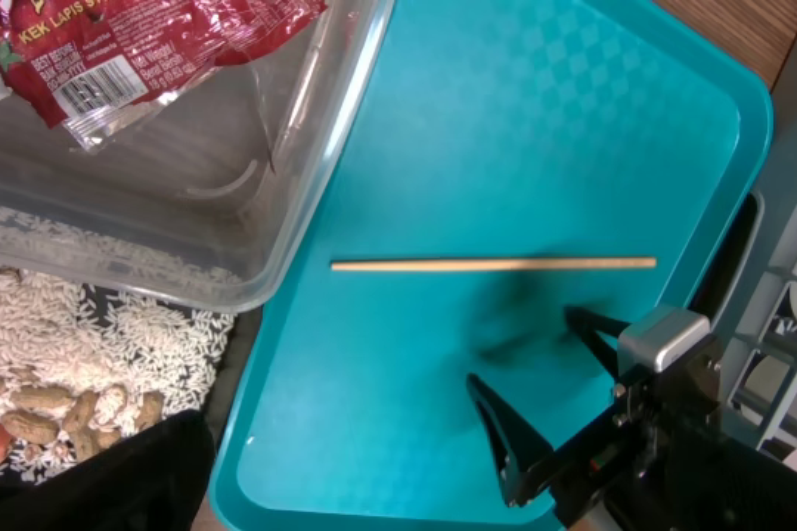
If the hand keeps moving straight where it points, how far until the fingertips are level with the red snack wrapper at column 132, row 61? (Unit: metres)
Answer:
about 0.152 m
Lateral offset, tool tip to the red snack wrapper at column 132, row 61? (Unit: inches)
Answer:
left by 5.2 in
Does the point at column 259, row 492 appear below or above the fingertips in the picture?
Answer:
below
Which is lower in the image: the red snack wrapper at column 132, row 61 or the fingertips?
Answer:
the fingertips
